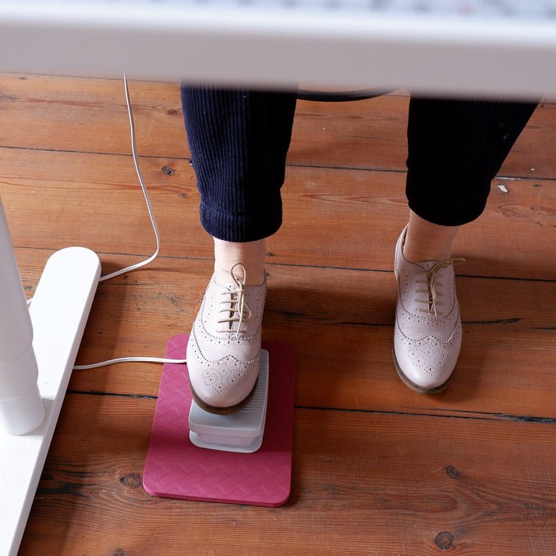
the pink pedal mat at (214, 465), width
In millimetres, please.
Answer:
About 206 millimetres.
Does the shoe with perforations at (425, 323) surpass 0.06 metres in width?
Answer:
Yes.
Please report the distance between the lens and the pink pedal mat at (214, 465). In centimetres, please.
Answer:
Roughly 130.5 centimetres from the viewpoint.
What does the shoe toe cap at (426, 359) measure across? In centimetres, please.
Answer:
8.6 centimetres
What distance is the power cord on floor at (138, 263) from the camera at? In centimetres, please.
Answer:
153.1 centimetres or so.
